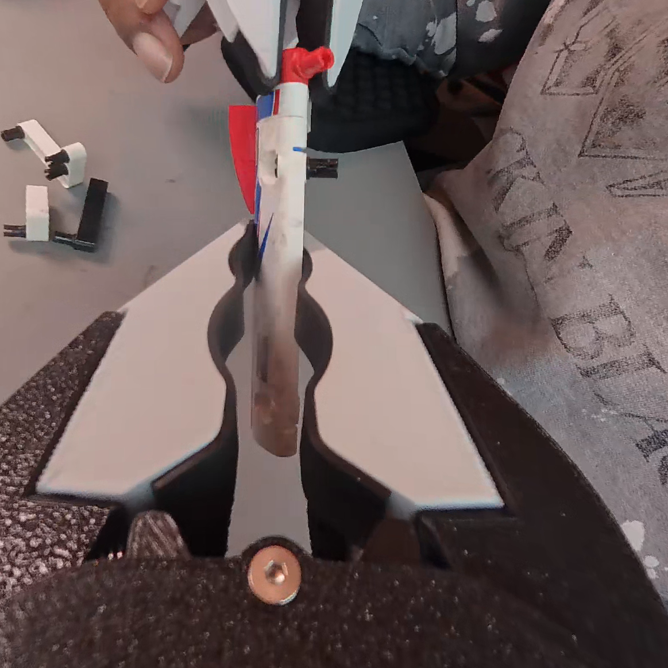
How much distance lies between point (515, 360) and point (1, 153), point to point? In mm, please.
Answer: 263 mm
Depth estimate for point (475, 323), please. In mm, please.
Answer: 272 mm
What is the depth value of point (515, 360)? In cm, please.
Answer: 25.0 cm
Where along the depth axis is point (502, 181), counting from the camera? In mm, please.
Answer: 272 mm
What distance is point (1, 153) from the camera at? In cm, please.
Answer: 17.9 cm
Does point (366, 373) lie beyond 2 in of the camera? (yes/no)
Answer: yes
